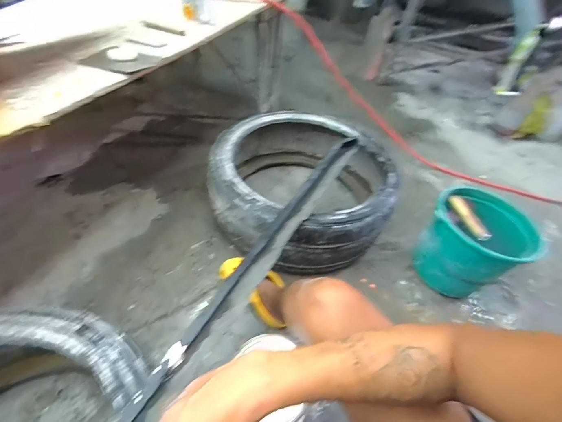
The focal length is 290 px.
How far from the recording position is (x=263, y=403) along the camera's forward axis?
10.01 inches

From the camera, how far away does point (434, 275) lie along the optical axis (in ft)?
2.96

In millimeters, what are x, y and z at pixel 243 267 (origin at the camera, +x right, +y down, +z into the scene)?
(-80, 120, 608)

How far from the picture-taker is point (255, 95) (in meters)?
1.36

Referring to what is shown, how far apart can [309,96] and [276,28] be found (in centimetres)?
68.8

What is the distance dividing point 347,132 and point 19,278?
1174mm

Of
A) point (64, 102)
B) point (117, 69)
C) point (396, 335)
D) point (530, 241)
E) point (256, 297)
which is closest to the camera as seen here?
point (396, 335)

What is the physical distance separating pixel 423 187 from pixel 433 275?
24.58 inches

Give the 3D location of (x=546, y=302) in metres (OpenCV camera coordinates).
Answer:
(0.867, 0.300, 0.940)

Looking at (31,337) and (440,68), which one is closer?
(31,337)

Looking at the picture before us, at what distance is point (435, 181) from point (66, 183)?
62.82 inches

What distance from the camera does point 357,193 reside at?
118.5 centimetres

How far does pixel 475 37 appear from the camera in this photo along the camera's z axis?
1.63 metres

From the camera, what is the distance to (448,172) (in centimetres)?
140.6

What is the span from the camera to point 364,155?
108.9 cm

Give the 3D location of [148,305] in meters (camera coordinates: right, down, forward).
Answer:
(-0.375, 0.267, 0.815)

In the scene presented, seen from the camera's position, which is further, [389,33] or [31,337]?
[389,33]

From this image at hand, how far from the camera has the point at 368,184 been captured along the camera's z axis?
1131mm

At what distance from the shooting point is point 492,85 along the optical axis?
1.65m

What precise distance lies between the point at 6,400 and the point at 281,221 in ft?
2.36

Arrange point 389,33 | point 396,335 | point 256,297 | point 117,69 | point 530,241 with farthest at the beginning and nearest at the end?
point 389,33
point 530,241
point 256,297
point 117,69
point 396,335

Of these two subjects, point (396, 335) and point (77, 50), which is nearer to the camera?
point (396, 335)

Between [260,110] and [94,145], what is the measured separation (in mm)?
748
